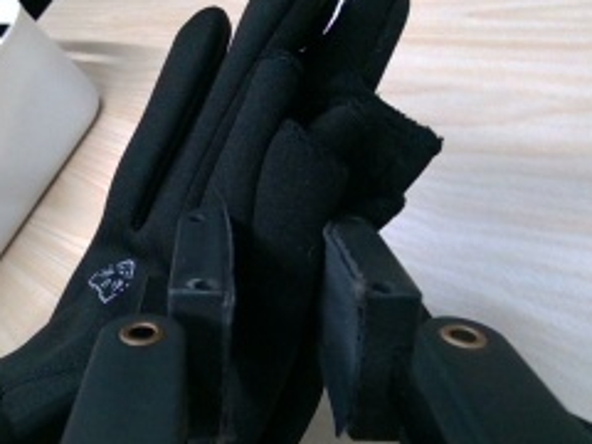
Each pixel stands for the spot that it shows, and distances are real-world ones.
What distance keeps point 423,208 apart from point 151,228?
147 mm

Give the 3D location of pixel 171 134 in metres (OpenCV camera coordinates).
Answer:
(-0.030, -0.021, 0.125)

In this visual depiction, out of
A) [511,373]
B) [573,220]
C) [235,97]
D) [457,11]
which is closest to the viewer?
[511,373]

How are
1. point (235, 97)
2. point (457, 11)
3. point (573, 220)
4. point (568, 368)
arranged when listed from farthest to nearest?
point (457, 11)
point (573, 220)
point (568, 368)
point (235, 97)

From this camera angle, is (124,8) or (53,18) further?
(53,18)

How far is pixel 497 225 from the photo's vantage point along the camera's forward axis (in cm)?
22.4

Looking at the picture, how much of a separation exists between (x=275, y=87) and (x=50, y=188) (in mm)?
337

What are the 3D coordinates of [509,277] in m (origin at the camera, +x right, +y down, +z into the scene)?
(0.078, 0.020, 0.213)

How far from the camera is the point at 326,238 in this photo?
0.305 ft

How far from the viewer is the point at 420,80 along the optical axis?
0.279 metres

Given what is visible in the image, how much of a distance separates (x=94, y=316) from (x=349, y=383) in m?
0.064

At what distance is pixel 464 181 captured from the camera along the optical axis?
0.240 meters

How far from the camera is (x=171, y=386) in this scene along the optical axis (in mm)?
59

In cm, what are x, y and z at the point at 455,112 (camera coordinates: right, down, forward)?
(7.2, -5.1, 26.0)

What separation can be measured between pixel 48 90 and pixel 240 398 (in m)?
0.335

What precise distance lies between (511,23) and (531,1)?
1.4cm

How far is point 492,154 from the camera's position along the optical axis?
9.49 inches

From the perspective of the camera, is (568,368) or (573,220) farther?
(573,220)

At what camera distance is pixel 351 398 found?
0.080 meters

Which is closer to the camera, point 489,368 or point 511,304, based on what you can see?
point 489,368

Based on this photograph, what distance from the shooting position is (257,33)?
0.355ft

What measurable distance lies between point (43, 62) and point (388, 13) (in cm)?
30.7

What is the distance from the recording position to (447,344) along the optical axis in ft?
0.235
